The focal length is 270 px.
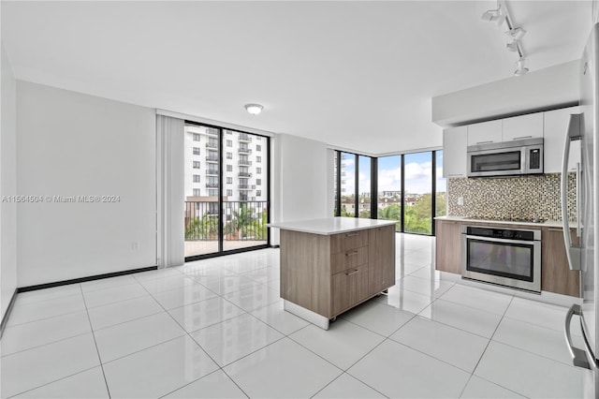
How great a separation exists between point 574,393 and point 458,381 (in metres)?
0.64

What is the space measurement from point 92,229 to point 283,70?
130 inches

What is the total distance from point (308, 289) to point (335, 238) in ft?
1.87

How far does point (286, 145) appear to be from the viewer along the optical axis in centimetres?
612

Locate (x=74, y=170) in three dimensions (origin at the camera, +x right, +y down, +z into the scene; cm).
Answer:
(-296, -38, 356)

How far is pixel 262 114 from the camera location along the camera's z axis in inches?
180

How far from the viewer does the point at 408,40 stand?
2402 millimetres

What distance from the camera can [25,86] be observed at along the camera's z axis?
3.23 metres

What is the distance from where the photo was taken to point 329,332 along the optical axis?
2355 millimetres

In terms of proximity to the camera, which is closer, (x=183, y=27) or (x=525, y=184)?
(x=183, y=27)

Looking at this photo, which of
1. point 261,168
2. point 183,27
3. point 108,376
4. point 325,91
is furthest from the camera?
point 261,168

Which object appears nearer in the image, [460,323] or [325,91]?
[460,323]

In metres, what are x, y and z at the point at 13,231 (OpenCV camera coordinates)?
(-3.15, 0.36, 2.98)

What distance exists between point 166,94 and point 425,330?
4.03 m

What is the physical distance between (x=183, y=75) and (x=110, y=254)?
270 cm

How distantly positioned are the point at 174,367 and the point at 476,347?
227cm

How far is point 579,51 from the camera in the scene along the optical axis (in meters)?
2.55

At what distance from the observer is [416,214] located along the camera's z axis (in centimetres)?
809

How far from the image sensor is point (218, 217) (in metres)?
5.25

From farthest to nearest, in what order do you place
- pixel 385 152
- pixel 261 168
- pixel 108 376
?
pixel 385 152 > pixel 261 168 > pixel 108 376

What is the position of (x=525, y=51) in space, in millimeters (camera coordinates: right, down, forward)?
(2163, -1410, 2590)

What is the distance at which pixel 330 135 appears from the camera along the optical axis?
6160 mm

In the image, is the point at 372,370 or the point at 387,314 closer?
the point at 372,370
